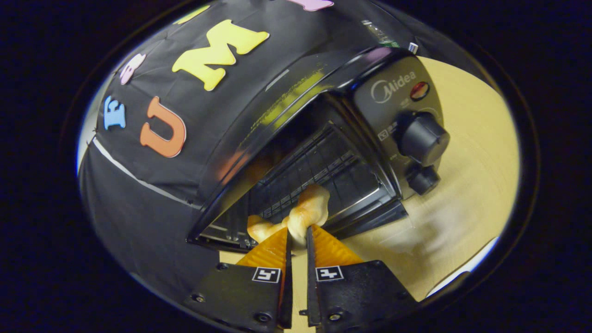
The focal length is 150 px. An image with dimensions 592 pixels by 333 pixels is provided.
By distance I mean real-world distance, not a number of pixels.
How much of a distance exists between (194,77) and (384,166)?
69.9 cm

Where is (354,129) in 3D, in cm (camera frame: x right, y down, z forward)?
(3.3, -2.6, 7.6)

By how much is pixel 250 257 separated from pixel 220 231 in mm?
146

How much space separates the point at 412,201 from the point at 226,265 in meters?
0.23

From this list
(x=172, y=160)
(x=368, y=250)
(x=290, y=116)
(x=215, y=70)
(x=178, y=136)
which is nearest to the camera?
(x=290, y=116)

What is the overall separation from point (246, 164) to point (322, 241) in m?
0.09

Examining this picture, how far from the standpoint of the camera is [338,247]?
9.1 centimetres

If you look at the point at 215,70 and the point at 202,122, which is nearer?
the point at 215,70

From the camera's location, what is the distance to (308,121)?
7.1 cm

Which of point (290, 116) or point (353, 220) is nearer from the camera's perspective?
point (290, 116)

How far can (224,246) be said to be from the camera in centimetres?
18.1

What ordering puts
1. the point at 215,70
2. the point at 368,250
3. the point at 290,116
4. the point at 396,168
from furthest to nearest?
1. the point at 215,70
2. the point at 368,250
3. the point at 396,168
4. the point at 290,116

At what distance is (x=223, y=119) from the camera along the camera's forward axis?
0.52 m

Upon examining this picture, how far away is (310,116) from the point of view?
70 millimetres

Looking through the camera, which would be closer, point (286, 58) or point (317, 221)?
point (317, 221)

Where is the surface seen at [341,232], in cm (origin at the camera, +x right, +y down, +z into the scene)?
(7.0, 11.1, 20.6)

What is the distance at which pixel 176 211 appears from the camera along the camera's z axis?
0.60 meters

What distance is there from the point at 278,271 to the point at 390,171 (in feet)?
0.39

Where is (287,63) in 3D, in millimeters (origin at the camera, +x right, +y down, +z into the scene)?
(-33, -446, 403)

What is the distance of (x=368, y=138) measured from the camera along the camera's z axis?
0.08 m

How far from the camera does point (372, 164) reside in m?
0.10

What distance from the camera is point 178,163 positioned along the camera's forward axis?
57.5 cm

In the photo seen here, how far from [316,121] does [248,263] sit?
105 millimetres
